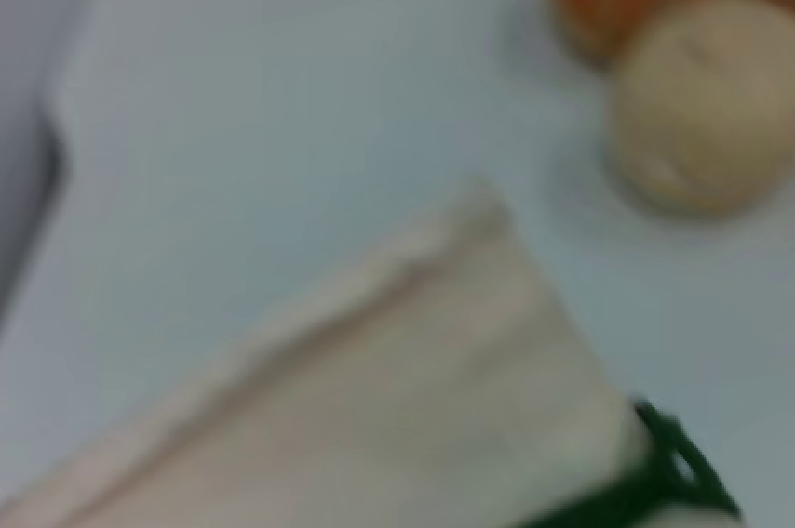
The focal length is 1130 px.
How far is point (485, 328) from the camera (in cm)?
31.5
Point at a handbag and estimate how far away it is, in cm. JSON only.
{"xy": [384, 497], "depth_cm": 29.1}
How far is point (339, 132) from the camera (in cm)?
39.8
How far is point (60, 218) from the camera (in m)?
0.404
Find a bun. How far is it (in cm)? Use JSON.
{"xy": [719, 101], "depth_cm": 30.8}
